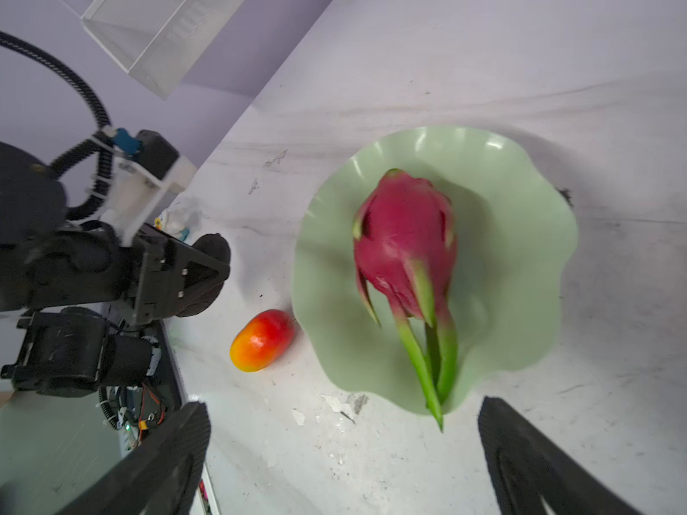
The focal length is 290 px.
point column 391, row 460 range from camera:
249 mm
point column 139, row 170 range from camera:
234 mm
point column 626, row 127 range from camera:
246 mm
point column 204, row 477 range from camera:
331 mm
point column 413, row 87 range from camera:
372 mm
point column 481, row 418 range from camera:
97 mm
